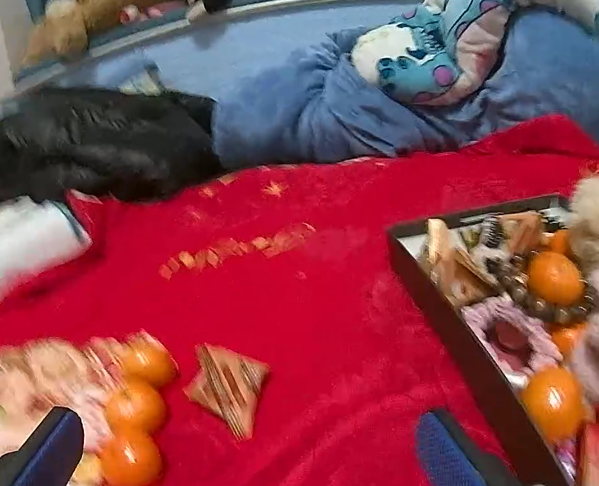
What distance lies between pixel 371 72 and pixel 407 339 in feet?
1.825

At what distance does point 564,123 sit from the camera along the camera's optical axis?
503 mm

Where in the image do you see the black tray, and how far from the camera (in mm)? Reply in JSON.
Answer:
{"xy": [437, 299], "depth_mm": 259}

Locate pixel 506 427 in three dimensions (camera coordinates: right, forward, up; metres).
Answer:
(0.112, 0.169, -0.090)

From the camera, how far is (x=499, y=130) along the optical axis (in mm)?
624

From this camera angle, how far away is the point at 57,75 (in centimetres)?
114.7

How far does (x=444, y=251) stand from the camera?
288 millimetres

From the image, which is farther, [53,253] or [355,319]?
[53,253]

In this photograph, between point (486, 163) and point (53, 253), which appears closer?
point (53, 253)

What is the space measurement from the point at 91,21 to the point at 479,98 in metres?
1.250

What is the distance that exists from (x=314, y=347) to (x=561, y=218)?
0.295 m

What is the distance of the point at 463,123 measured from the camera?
0.679 meters

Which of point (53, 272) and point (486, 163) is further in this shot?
point (486, 163)

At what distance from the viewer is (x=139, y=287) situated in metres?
0.414

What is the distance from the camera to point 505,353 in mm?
228

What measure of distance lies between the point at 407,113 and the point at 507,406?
0.615 meters

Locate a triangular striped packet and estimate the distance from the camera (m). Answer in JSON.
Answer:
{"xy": [228, 390], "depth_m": 0.218}

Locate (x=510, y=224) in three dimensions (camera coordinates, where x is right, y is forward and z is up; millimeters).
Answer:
(183, 306, 21)

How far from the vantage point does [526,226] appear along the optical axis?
0.290m
